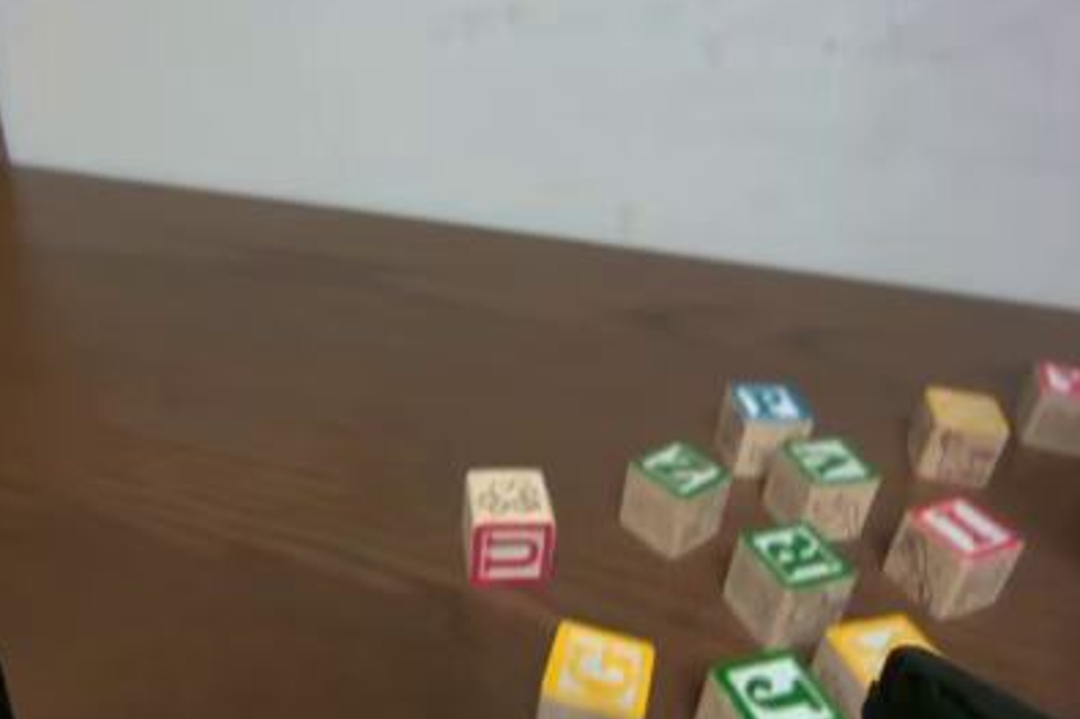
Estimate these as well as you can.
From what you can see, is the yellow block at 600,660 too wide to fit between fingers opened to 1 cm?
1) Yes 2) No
1)
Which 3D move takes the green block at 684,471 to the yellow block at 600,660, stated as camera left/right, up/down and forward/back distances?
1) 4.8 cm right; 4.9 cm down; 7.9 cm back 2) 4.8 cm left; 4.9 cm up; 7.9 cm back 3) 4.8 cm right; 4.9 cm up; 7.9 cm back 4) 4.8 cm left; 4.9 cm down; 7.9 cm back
4)
